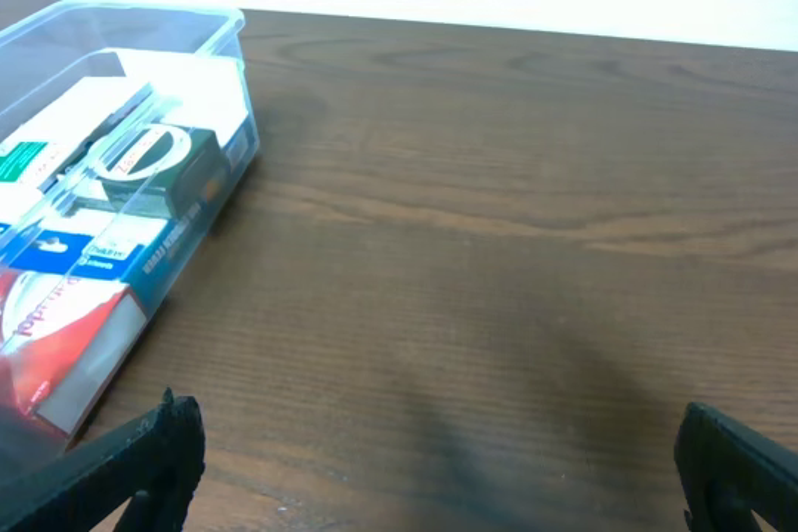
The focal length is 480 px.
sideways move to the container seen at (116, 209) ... Left 19 centimetres.
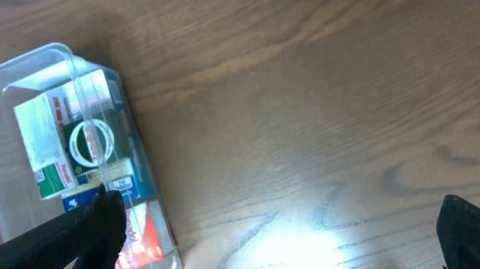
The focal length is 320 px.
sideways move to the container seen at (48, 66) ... Left 28 centimetres.
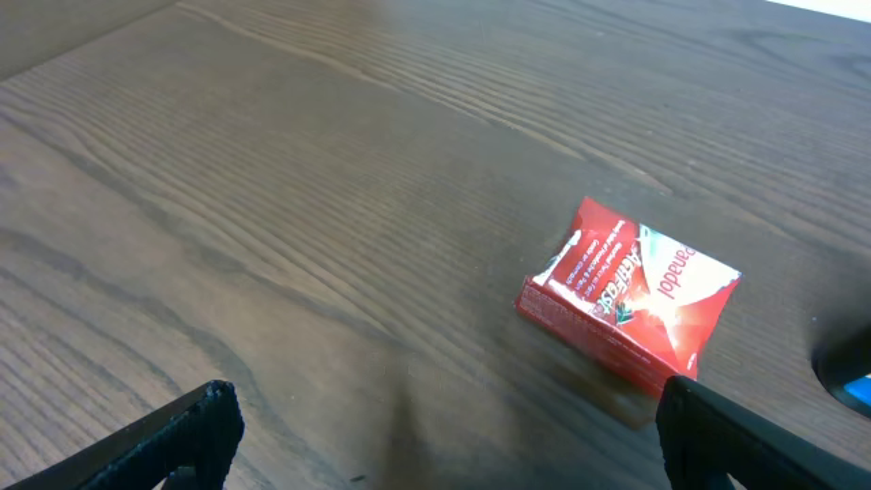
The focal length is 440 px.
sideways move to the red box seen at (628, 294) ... Right 9 centimetres.
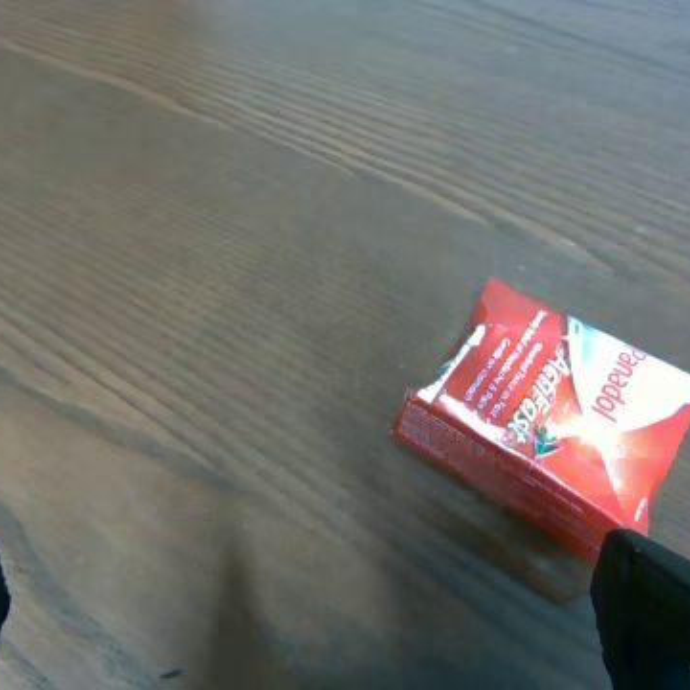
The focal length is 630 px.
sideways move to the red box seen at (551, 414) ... Right 9 centimetres.
